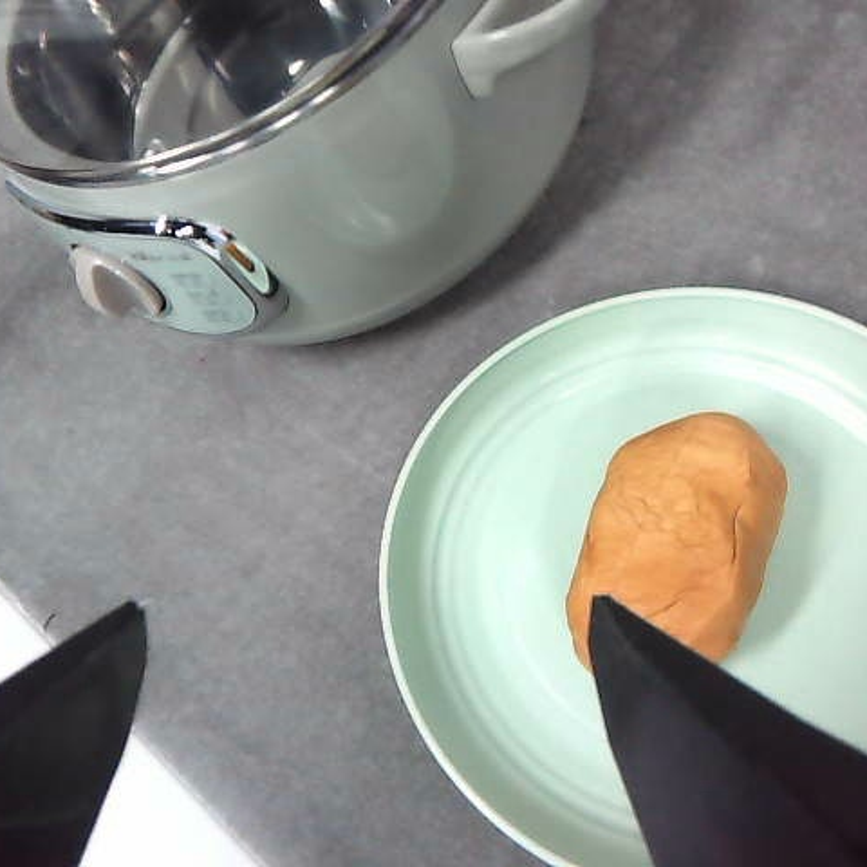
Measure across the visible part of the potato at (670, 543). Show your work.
True size ~ 5.2 cm
Opposite edges: (589, 521), (766, 571)
Size in pixels = sqrt((766 - 589)**2 + (571 - 521)**2) = 184 px
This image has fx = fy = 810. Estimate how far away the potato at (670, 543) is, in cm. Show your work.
Distance from the camera = focal length * true size / size in pixels = 810 * 5.2 / 184 = 22.9 cm
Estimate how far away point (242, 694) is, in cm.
32.9
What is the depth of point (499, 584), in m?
0.303
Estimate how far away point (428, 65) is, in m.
0.252
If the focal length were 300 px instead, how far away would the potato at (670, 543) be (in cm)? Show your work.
Distance from the camera = focal length * true size / size in pixels = 300 * 5.2 / 184 = 8.5 cm
